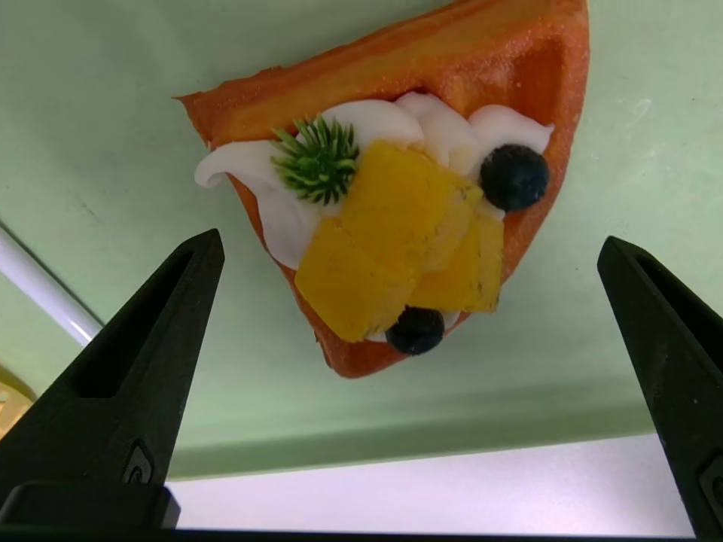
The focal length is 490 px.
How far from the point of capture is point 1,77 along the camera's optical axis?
0.127 m

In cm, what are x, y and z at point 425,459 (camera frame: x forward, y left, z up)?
(21.5, -2.8, -8.4)

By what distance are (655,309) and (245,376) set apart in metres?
0.143

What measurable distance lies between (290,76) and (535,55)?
51 mm

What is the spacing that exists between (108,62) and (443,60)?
0.088 meters

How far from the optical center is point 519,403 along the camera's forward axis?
7.53 inches

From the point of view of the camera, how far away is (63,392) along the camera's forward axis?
0.237ft

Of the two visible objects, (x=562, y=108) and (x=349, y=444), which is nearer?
(x=562, y=108)

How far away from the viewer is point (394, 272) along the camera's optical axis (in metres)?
0.087

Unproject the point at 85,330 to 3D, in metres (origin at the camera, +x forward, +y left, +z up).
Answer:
(0.169, 0.095, -0.020)

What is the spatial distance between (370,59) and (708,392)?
0.278 feet

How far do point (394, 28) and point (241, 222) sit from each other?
7.1 centimetres

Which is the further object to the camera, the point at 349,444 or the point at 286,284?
the point at 349,444

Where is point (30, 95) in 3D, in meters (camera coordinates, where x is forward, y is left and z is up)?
(0.130, 0.088, 0.046)

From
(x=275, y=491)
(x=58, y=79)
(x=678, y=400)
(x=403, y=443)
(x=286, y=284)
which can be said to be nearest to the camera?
(x=678, y=400)

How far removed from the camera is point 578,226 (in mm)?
146

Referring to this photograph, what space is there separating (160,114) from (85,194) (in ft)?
0.121

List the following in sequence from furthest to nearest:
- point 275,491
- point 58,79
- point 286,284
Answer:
1. point 275,491
2. point 286,284
3. point 58,79

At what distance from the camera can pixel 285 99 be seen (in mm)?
98

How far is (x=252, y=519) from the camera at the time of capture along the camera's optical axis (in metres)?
0.252

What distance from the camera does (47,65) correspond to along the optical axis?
12.5 cm

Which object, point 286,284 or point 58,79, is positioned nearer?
point 58,79

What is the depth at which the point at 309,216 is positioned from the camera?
3.71 inches
